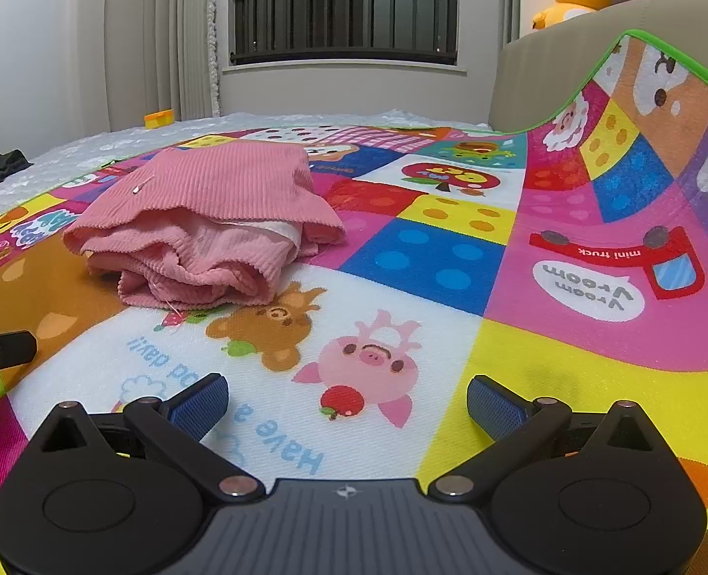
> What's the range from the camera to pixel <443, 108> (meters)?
about 1.84 meters
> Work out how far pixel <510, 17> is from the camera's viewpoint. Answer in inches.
about 55 inches
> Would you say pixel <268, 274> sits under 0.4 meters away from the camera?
yes
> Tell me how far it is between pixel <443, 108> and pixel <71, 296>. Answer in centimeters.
about 205 centimeters
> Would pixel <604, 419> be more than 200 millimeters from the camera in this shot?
no
